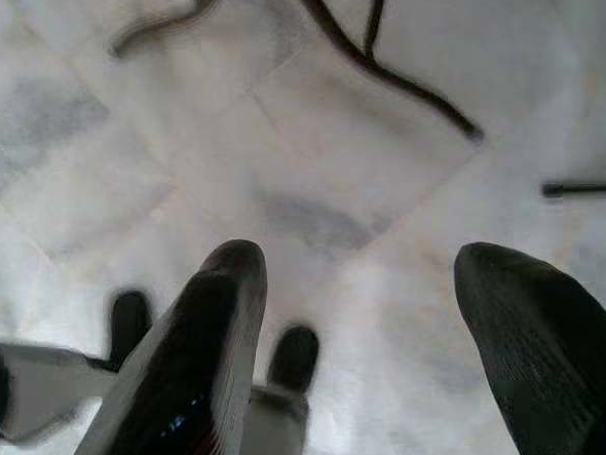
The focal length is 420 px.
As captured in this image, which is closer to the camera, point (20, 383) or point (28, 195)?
point (20, 383)

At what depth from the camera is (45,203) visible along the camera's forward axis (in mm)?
697

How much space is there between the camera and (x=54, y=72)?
73.0cm

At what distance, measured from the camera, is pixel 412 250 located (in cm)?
64.9

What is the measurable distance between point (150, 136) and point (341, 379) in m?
0.50

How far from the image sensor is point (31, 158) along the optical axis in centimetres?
71.0

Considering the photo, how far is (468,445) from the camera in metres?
0.61

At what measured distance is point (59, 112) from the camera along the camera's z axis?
71.8cm

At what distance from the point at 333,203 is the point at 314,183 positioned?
1.76 inches

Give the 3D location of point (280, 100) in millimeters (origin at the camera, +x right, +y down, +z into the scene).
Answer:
(-37, -211, 689)

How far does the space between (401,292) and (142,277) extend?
16.28 inches

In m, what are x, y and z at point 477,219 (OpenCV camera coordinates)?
(0.272, -0.012, 0.648)

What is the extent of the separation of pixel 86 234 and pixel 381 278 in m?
0.49

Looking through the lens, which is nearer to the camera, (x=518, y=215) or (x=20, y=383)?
(x=20, y=383)

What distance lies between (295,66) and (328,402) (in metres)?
0.54

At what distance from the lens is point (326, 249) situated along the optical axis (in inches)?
25.87

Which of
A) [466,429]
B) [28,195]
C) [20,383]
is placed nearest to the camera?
[20,383]

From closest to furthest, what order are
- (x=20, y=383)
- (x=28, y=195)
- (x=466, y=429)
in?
(x=20, y=383)
(x=466, y=429)
(x=28, y=195)

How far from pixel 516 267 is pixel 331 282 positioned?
0.58m

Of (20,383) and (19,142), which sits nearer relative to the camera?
(20,383)

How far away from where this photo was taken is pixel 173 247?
67.2 centimetres

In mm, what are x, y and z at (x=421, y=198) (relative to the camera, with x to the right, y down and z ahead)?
(187, -45, 656)

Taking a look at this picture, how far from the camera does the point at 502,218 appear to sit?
25.49 inches
